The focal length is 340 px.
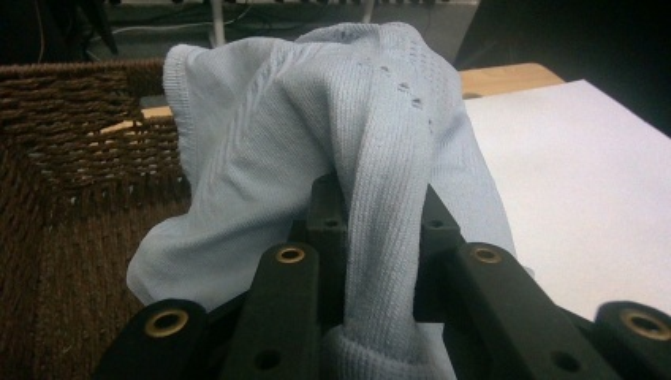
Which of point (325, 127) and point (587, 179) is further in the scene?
point (587, 179)

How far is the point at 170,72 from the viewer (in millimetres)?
139

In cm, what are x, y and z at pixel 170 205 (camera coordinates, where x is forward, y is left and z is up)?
(30.7, 14.8, -1.3)

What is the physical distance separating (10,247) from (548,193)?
50.3cm

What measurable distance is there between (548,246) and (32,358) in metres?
0.441

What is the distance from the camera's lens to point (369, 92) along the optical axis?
9.1 cm

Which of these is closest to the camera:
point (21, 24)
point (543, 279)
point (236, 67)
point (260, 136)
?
point (260, 136)

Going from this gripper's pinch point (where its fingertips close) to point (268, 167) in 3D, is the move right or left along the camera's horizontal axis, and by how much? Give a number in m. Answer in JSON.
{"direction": "left", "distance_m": 0.031}

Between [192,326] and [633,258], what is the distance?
0.467m

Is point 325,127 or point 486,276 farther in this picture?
point 325,127

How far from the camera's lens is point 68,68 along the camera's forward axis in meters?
0.232

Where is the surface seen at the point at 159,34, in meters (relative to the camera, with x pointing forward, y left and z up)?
(1.643, 0.850, 0.755)

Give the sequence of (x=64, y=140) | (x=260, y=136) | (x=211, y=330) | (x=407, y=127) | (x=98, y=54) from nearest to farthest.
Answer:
(x=211, y=330)
(x=407, y=127)
(x=260, y=136)
(x=64, y=140)
(x=98, y=54)

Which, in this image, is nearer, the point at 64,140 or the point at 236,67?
the point at 236,67

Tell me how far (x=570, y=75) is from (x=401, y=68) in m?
1.250

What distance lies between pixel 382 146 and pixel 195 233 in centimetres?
6.9

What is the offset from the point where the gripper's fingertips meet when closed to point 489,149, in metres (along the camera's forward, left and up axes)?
(0.335, -0.192, 0.061)

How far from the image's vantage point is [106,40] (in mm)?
1309

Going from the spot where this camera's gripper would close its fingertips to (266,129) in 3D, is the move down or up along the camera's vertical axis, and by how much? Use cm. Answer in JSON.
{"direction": "up", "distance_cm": 2.6}

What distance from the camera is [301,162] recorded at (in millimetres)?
105

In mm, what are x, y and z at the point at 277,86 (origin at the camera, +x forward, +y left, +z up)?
(102, 17, 31)

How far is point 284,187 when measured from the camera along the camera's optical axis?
0.107m

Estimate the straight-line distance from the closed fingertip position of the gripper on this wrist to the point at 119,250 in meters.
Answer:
0.245

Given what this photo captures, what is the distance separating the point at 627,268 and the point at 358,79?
1.358ft

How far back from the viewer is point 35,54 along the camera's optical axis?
1046 mm

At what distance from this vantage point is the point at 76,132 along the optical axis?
263 millimetres

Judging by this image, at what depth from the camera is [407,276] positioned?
74mm
